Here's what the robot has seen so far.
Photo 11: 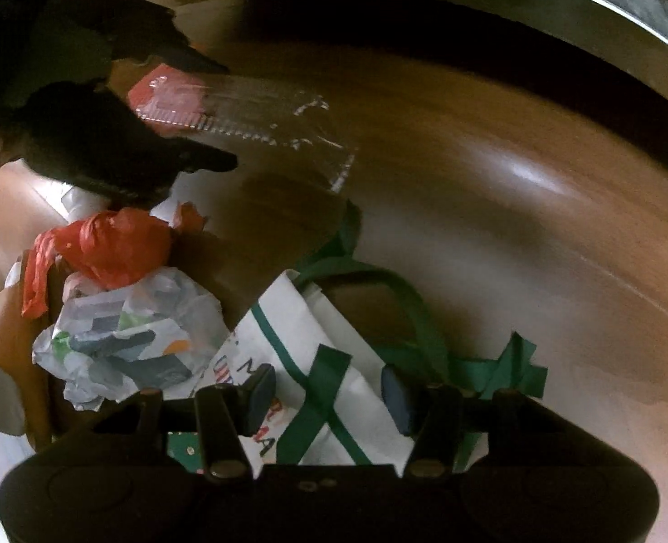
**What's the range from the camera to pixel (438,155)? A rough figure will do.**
Roughly 0.19 metres.

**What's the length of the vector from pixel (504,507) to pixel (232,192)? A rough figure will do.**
0.23 metres

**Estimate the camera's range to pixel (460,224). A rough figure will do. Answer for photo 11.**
I'd estimate 0.18 metres.

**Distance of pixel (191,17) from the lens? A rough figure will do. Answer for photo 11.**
It's 0.28 metres away.

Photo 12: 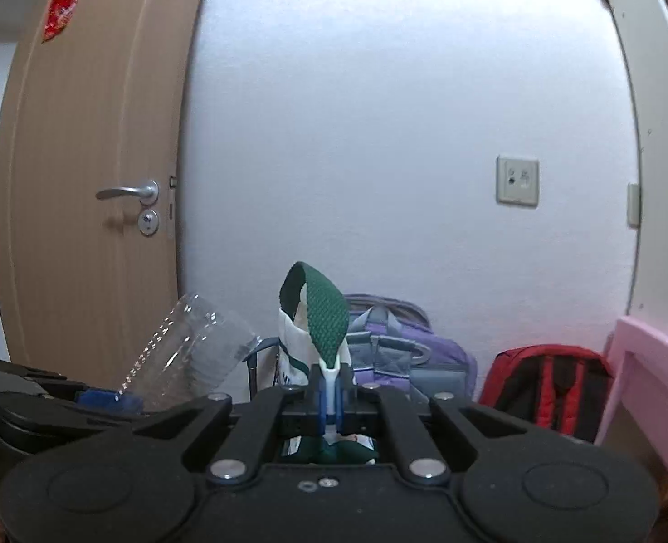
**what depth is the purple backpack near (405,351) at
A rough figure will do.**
It's roughly 0.44 metres from the lens.

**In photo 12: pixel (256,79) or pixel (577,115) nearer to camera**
It's pixel (577,115).

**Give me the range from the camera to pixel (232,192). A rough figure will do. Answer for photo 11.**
Somewhere near 0.23 metres.

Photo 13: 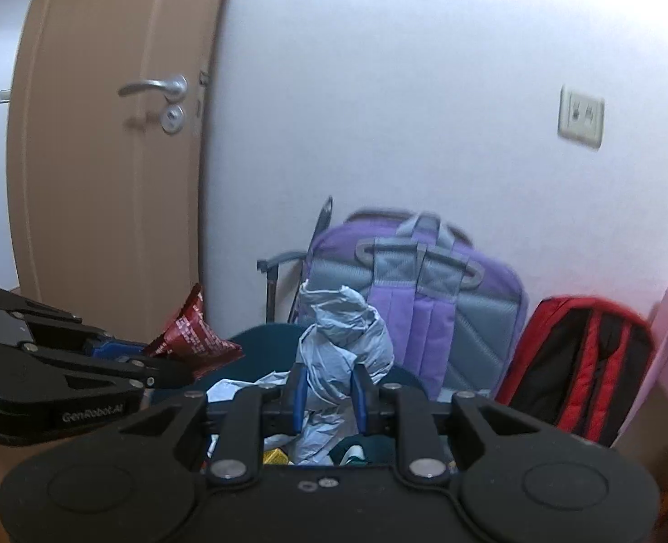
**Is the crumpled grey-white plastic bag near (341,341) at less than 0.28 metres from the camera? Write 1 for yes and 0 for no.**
1

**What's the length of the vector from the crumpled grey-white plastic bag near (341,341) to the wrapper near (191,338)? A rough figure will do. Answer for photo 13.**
The distance is about 0.10 metres.

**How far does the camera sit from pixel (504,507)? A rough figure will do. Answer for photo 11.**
0.04 metres or so.

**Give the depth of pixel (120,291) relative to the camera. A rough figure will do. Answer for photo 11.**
The depth is 0.19 metres.

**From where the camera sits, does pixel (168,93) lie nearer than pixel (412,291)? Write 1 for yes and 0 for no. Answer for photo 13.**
0

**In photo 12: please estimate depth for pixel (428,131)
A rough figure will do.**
It's 0.58 metres away.

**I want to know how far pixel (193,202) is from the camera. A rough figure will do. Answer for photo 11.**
Somewhere near 0.24 metres.

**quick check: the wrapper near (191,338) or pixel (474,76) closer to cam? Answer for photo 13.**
The wrapper near (191,338) is nearer the lens.

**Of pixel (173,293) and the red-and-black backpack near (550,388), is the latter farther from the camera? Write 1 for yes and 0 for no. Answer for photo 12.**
0

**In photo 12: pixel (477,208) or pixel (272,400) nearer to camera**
Closer: pixel (272,400)

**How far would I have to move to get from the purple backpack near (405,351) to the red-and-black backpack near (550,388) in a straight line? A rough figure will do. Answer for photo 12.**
Straight line: 0.33 metres.

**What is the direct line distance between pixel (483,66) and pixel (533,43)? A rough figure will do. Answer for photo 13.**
Estimated: 0.11 metres.

